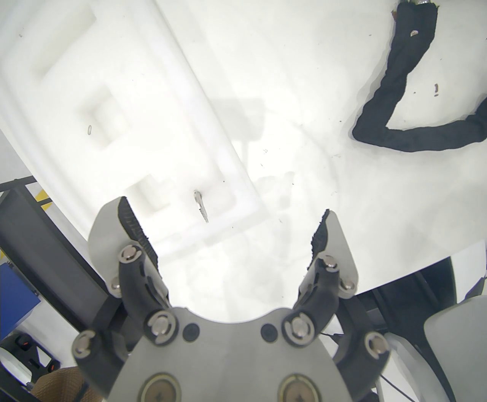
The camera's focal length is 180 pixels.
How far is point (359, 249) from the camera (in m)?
0.23
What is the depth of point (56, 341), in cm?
169.4
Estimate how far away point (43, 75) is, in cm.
16.9
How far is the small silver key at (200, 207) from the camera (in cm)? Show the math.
Real size ~ 3.4 cm
Opposite edges: (196, 189), (204, 220)
Size in pixels = sqrt((204 - 196)**2 + (220 - 189)**2) = 32 px
Distance from the camera = focal length * real size / size in pixels = 180 * 3.4 / 32 = 19.1 cm
